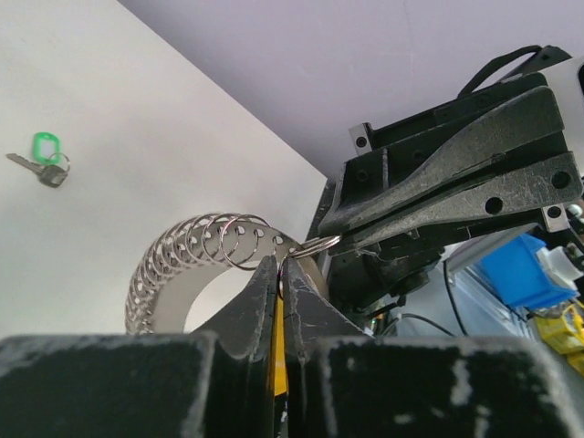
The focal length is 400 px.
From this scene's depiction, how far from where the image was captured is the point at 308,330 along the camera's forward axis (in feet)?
0.263

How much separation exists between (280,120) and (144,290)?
25.04 inches

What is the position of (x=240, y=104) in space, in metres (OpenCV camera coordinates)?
(-0.100, -0.223, 0.766)

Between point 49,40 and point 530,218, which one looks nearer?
point 530,218

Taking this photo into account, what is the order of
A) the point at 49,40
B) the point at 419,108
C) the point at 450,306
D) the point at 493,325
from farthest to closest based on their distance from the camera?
1. the point at 493,325
2. the point at 450,306
3. the point at 419,108
4. the point at 49,40

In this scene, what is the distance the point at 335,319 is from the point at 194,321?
1.080ft

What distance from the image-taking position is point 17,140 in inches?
15.02

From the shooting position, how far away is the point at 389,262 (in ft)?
1.534

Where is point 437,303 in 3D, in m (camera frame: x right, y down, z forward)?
(0.266, 0.154, 0.720)

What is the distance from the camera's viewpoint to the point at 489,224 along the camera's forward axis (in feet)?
0.668

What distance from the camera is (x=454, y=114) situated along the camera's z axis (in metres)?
0.195

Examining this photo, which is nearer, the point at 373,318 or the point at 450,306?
the point at 373,318

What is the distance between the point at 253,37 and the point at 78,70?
1.036 ft

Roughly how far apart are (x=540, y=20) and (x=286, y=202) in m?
0.465

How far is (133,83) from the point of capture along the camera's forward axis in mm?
552

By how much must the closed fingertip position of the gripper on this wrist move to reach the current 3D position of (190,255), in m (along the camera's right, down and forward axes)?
(-0.036, -0.004, 0.009)

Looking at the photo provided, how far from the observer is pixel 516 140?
17.3cm

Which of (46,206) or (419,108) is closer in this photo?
(46,206)

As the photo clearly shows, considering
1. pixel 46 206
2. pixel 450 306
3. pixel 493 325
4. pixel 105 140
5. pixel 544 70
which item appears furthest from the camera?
pixel 493 325

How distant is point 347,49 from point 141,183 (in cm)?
42.8

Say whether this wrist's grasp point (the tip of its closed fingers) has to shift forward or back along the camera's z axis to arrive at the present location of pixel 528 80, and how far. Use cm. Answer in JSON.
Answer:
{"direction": "forward", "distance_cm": 3.3}

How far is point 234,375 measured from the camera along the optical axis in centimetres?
4.4

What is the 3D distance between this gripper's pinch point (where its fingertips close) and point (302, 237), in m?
0.439

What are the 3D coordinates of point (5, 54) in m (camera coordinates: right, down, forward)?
(-0.325, -0.186, 0.437)

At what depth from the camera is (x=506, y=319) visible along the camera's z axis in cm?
87.4

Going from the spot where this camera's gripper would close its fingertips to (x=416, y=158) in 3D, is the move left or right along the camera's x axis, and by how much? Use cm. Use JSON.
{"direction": "right", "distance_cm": 6.7}

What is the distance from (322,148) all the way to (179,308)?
0.640 m
